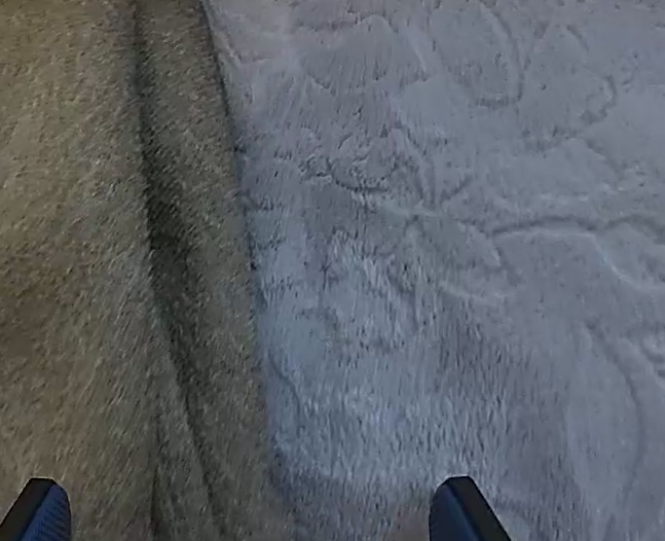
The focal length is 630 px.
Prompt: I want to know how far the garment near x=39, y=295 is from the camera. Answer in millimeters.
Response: 146 mm.

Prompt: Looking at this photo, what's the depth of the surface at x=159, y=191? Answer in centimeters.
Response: 15.9 cm.

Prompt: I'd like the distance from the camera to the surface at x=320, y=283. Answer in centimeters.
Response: 15.5 cm.

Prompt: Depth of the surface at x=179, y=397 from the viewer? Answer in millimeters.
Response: 148 mm.

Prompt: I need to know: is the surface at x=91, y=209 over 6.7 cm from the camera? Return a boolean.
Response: True

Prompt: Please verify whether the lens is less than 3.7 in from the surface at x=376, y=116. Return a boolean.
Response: False

